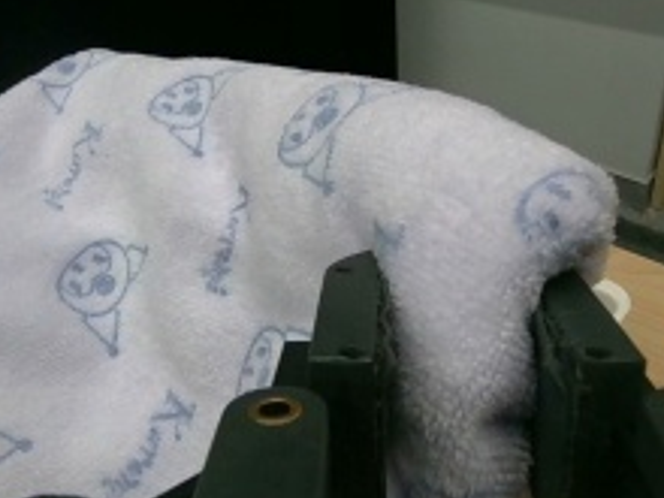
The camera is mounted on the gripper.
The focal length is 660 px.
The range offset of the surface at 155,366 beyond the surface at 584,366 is 6.3 centimeters.
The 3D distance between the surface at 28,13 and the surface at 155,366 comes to 89.7 centimeters.
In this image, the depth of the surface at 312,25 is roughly 118.9 centimeters.
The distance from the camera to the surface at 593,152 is 145.7 centimeters.
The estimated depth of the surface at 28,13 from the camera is 89.0 centimeters.
